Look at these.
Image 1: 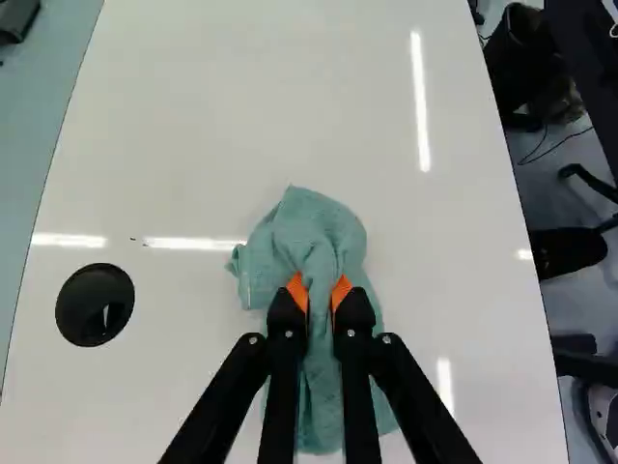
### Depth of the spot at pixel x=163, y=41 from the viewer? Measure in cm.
33.4 cm.

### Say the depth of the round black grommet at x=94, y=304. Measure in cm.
25.1 cm.

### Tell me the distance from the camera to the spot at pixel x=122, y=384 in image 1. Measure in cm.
23.4 cm.

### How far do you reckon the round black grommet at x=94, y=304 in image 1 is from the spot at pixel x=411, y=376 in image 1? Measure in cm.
32.3 cm.

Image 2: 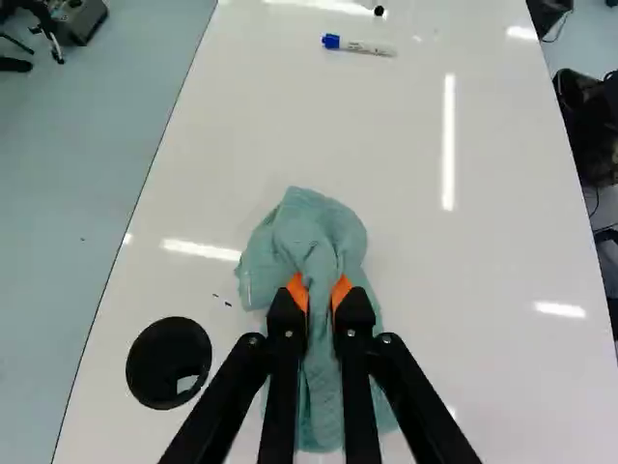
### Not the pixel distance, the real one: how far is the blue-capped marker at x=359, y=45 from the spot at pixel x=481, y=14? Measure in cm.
27.4 cm.

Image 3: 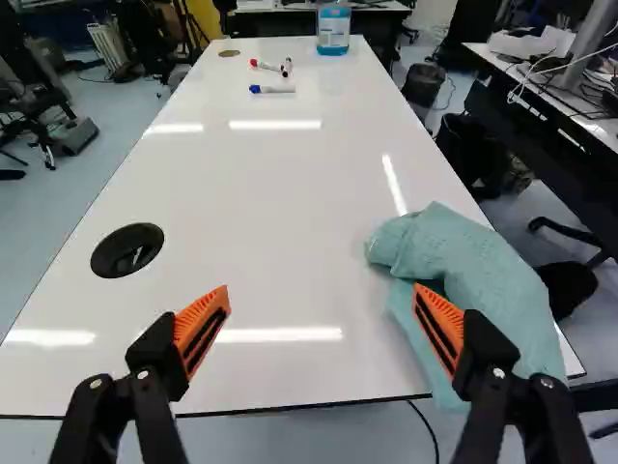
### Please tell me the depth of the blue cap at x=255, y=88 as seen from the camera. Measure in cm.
59.6 cm.

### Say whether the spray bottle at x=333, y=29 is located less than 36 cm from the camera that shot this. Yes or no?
No.

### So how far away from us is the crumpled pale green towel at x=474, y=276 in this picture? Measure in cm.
22.0 cm.

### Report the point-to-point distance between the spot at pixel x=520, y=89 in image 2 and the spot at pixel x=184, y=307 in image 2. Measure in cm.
59.4 cm.

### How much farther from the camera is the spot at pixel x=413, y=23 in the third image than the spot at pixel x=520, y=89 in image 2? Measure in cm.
315.0 cm.

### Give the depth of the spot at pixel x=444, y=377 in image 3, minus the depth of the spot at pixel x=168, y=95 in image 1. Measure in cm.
-12.5 cm.

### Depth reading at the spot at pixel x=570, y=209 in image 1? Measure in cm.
113.3 cm.

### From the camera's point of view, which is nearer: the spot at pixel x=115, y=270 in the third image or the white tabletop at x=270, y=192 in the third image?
The spot at pixel x=115, y=270 in the third image.

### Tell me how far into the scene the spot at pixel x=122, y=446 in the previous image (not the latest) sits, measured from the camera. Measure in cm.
22.1 cm.

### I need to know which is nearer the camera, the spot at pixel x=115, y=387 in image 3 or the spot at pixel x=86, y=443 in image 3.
The spot at pixel x=86, y=443 in image 3.

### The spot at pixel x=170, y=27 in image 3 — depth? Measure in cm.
272.3 cm.

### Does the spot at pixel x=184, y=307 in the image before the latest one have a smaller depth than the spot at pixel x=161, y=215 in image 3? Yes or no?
Yes.

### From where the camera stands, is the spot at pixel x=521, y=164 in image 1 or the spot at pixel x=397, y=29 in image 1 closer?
The spot at pixel x=397, y=29 in image 1.

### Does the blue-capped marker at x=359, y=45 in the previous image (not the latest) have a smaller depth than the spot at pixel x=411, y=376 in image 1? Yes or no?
No.

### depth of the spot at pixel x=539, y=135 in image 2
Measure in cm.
33.9 cm.

